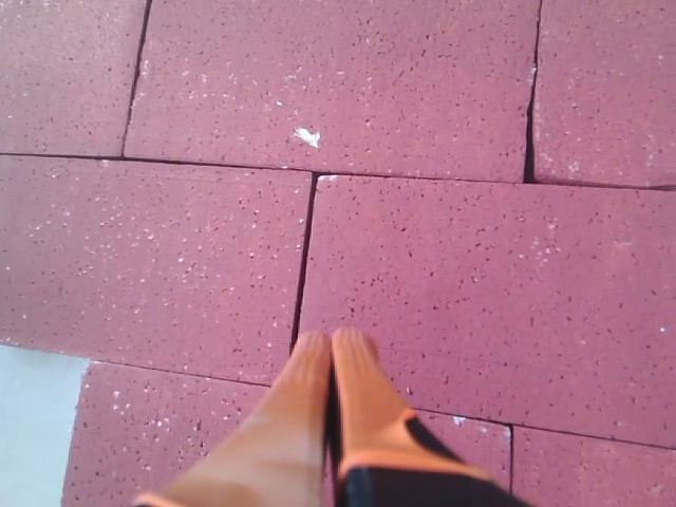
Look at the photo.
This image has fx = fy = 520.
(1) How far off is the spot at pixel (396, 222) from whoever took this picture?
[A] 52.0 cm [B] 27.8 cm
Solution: [B]
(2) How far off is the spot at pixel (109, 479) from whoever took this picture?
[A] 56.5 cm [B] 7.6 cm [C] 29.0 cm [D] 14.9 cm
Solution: [C]
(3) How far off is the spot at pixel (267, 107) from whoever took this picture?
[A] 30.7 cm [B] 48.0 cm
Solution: [A]
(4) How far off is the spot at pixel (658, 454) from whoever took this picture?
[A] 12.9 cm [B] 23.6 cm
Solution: [B]
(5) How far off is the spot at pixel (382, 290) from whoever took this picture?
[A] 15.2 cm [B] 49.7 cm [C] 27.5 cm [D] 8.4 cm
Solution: [C]
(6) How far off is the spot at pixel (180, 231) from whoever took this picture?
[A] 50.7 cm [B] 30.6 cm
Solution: [B]
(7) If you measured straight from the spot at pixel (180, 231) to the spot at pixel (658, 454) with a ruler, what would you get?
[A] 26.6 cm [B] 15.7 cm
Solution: [A]
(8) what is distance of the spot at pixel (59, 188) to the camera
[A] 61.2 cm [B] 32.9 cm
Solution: [B]
